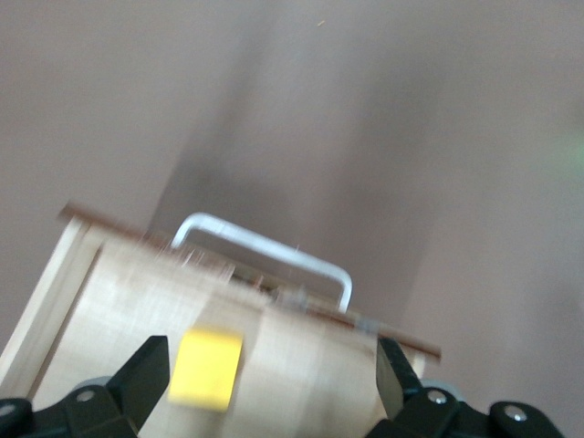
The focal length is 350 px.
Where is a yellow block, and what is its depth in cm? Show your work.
Position in the image: (207, 369)
Edges: (196, 407), (215, 331)
Size in the image = sqrt((215 - 196)^2 + (407 - 331)^2) = 78 px
Physical size ≈ 6.3 cm
Depth = focal length * physical size / size in the image = 350 * 6.3 / 78 = 28.3 cm
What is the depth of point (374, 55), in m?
0.49
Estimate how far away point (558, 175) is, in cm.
50.8
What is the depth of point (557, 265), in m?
0.50
